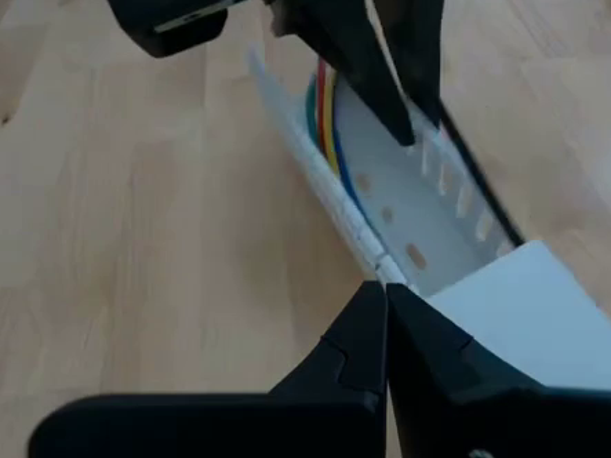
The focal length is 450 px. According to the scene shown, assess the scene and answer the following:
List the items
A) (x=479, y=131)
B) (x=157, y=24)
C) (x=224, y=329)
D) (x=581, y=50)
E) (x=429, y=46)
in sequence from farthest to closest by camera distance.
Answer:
(x=581, y=50)
(x=479, y=131)
(x=224, y=329)
(x=429, y=46)
(x=157, y=24)

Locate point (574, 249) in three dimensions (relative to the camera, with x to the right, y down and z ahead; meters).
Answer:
(0.136, 0.010, 0.218)

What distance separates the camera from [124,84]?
33.0cm

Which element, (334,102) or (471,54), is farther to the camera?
(471,54)

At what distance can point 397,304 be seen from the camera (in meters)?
0.090

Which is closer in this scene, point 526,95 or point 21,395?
point 21,395

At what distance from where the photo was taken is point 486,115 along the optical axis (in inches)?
10.94

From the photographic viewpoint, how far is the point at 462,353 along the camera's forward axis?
2.70 inches

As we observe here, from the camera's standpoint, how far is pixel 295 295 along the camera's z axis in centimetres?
22.0

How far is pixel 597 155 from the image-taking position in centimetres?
25.1

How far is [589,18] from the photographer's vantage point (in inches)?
12.93

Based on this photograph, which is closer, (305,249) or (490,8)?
(305,249)

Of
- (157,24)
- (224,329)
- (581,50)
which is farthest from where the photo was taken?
(581,50)

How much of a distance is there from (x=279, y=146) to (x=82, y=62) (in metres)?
0.185

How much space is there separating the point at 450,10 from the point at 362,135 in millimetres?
197

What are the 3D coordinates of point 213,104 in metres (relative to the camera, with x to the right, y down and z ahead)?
(-0.062, -0.084, 0.308)

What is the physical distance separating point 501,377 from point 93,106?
32.6cm

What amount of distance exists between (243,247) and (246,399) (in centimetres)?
20.4

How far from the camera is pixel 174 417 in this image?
0.122ft

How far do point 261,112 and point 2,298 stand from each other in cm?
17.8

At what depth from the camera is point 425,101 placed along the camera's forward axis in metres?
0.193

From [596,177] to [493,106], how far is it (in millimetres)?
77

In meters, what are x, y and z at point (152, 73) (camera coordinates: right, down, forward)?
(-0.111, -0.113, 0.334)
